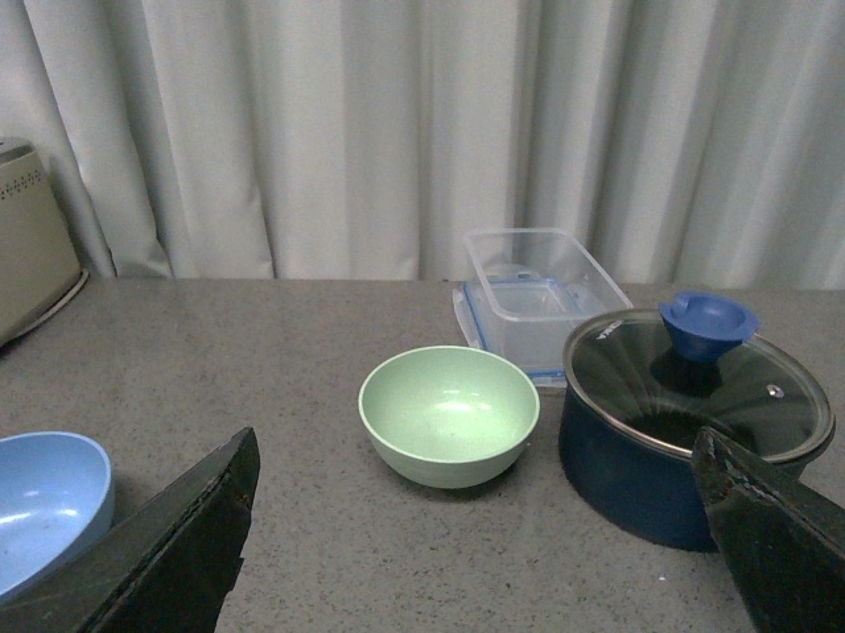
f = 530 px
Suppose a robot drags the blue bowl at 57,488 a little to the left. Relative to the image, is that toward the centre or away from the centre? away from the centre
Does the blue bowl at 57,488 appear somewhere other than left of the photo's centre? no
